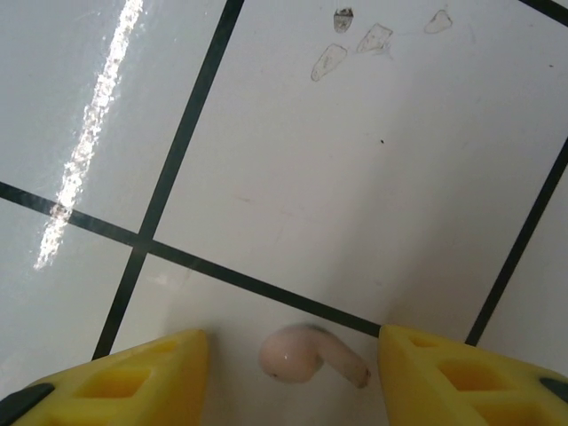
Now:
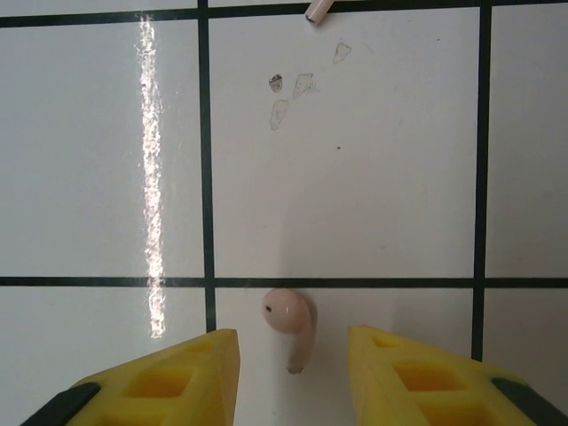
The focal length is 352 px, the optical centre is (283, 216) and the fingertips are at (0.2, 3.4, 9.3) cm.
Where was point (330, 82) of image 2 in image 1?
[409, 53]
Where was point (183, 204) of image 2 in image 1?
[147, 124]
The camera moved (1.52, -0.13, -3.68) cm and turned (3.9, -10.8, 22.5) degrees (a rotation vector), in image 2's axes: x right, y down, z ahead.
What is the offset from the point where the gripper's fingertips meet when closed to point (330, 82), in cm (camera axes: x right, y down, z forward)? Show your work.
Same point in image 1: (409, 53)
Lens distortion: small
Without the rotation = (409, 53) rotated by (-3.9, 10.8, -22.5) degrees = (409, 21)
Shift in x = 409 - 330 = 79 px
Pixels from centre = 409 - 283 = 126 px
Depth = (focal length · move right - pixels from centre · move ahead) / shift = (352 · 1.52 - 126 · (-3.68)) / 79 = (535.04 - (-463.68)) / 79 = 998.72 / 79 = 12.6 cm
Right of the camera = (x - centre x) · depth / focal length = (330 - 283) · 12.6 / 352 = 1.7 cm
Down from the camera = (y - centre y) · depth / focal length = (82 - 216) · 12.6 / 352 = -4.8 cm
From the fingertips = (right, down, depth) - fingertips = (1.7, -4.8, 12.6) - (0.2, 3.4, 9.3) = (1.5, -8.2, 3.3) cm
Between the fingers? no
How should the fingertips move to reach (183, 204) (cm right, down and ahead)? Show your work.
Same point in image 1: (147, 124)
Lens distortion: small
Without the rotation = (147, 124) rotated by (-3.9, 10.8, -22.5) degrees = (200, 196)
Shift in x = 200 - 183 = 17 px
Pixels from centre = 200 - 283 = -83 px
Depth = (focal length · move right - pixels from centre · move ahead) / shift = (352 · 1.52 - (-83) · (-3.68)) / 17 = (535.04 - 305.44) / 17 = 229.6 / 17 = 13.5 cm
Right of the camera = (x - centre x) · depth / focal length = (183 - 283) · 13.5 / 352 = -3.8 cm
Down from the camera = (y - centre y) · depth / focal length = (204 - 216) · 13.5 / 352 = -0.5 cm
From the fingertips = (right, down, depth) - fingertips = (-3.8, -0.5, 13.5) - (0.2, 3.4, 9.3) = (-4.0, -3.9, 4.2) cm
Between the fingers? no
